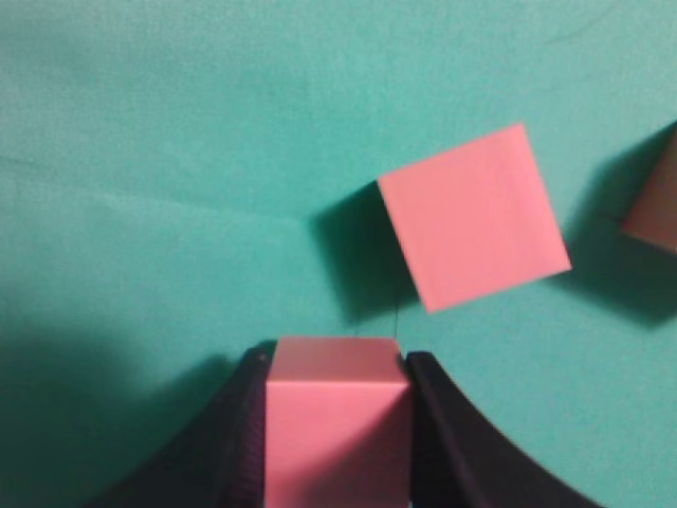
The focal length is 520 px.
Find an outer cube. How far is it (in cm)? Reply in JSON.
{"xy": [336, 392], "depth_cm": 10.3}
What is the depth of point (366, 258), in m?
0.138
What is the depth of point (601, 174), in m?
0.126
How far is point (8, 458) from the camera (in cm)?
16.4
